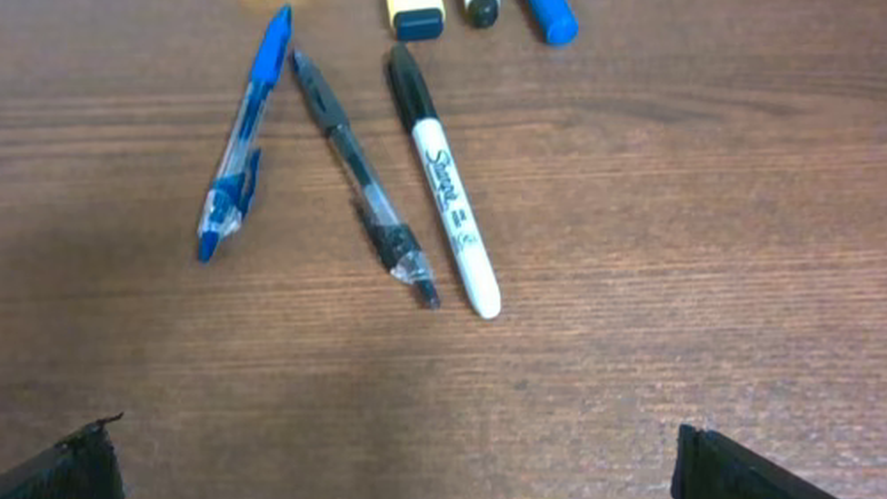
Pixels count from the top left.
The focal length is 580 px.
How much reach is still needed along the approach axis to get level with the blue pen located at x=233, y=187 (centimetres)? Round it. 14 cm
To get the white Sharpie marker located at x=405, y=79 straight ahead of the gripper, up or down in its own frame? Up
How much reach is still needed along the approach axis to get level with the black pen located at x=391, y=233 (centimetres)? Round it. 12 cm
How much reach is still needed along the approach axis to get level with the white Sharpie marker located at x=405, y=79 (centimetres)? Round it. 18 cm
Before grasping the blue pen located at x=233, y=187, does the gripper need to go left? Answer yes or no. Yes
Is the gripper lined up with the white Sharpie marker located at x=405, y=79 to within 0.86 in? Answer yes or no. No
